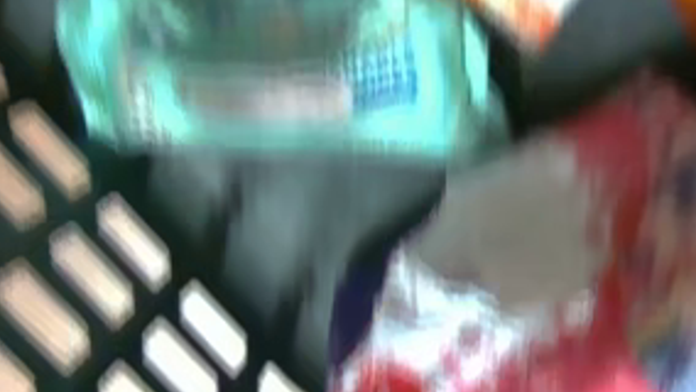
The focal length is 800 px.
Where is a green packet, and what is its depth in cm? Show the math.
Pixel: (234, 57)
Endpoints: (60, 45), (486, 45)
Size in pixels = 486 - 60 = 426 px
Physical size: about 11.5 cm
Distance from the camera = focal length * physical size / size in pixels = 800 * 11.5 / 426 = 21.6 cm
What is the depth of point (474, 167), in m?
0.248
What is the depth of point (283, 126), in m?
0.212
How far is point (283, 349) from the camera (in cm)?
26.1
